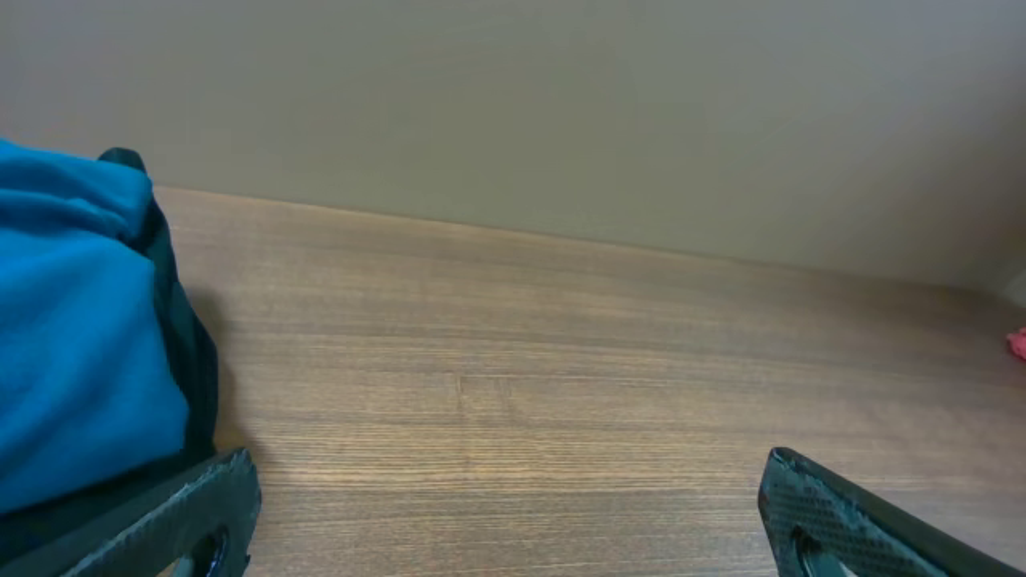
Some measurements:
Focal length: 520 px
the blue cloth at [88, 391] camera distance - 18.7 cm
